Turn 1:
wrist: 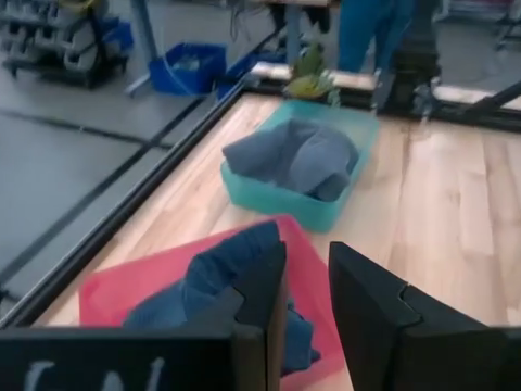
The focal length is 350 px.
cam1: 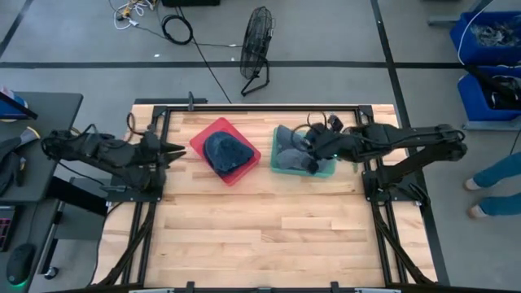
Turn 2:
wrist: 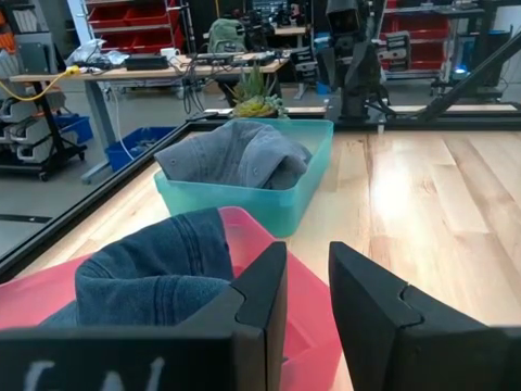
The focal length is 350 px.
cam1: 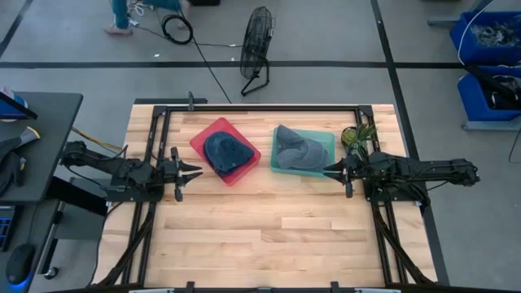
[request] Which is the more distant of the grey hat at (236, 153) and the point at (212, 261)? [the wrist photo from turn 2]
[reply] the grey hat at (236, 153)
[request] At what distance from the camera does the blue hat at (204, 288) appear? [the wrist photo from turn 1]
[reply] 0.34 m
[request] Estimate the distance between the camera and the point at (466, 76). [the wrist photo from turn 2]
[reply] 0.65 m
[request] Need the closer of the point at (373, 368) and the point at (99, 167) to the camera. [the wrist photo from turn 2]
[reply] the point at (373, 368)
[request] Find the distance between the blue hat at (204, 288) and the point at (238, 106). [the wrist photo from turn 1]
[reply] 0.55 m
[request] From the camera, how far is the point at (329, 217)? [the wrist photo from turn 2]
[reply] 0.45 m
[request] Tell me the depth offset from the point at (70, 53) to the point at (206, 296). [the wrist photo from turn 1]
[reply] -2.36 m
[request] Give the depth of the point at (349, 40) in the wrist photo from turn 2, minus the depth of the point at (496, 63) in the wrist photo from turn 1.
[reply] -2.29 m
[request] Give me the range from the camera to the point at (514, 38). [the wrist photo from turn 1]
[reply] 3.24 m
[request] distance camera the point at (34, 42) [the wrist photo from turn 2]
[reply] 2.26 m
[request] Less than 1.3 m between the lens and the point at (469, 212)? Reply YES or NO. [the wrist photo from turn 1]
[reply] YES
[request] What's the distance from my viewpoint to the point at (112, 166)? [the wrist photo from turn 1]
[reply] 2.03 m
